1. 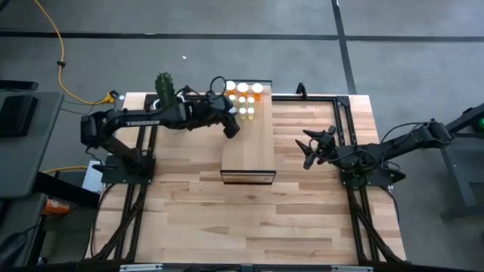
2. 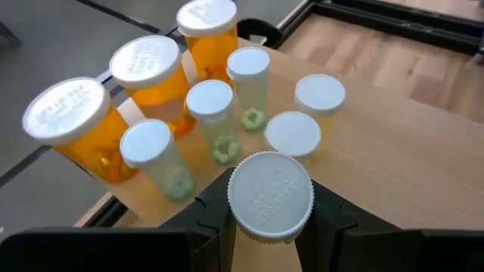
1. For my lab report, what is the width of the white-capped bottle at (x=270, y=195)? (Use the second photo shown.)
I'd say 27 millimetres.
